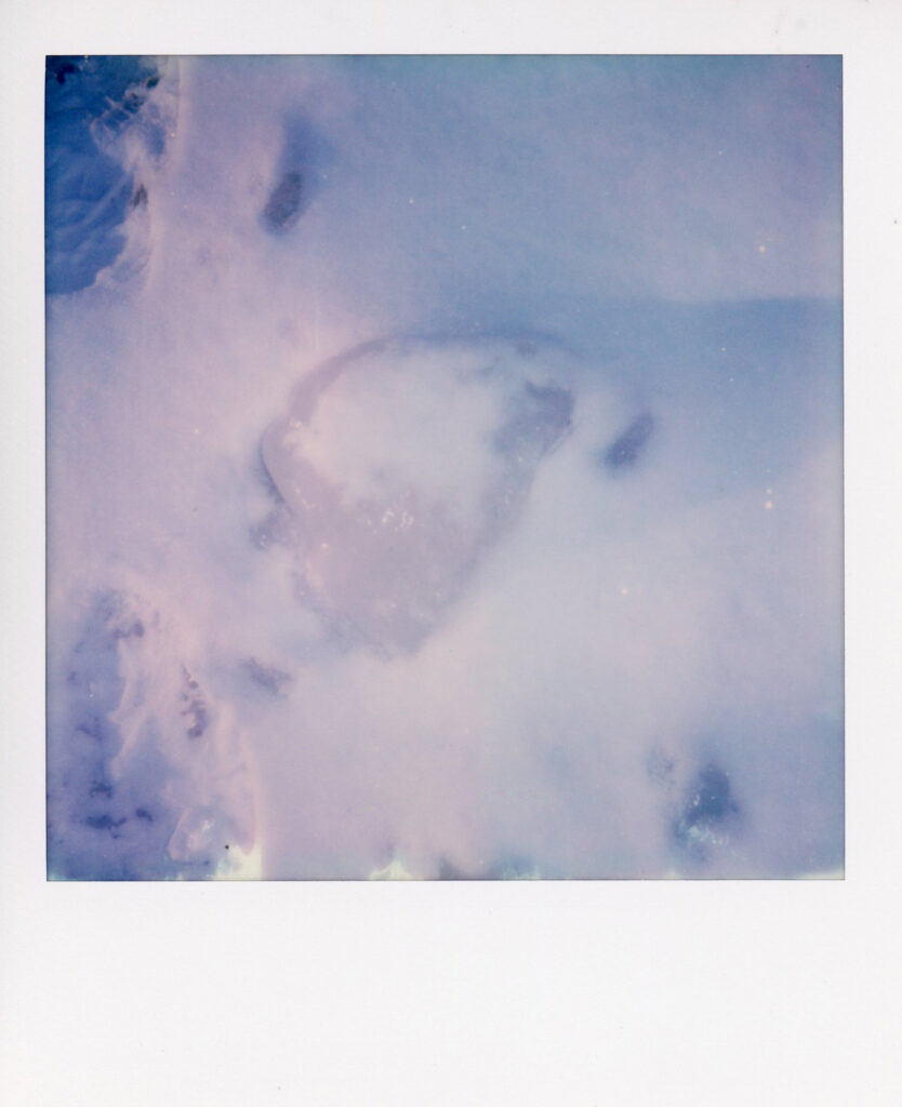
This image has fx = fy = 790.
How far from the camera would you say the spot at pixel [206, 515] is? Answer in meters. approximately 0.077 meters
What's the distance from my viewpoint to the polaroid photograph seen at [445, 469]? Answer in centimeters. approximately 7.6 centimeters
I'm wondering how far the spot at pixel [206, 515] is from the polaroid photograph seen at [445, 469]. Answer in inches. approximately 0.9 inches
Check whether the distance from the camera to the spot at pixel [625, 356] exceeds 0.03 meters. yes
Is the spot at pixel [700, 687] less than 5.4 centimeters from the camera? no
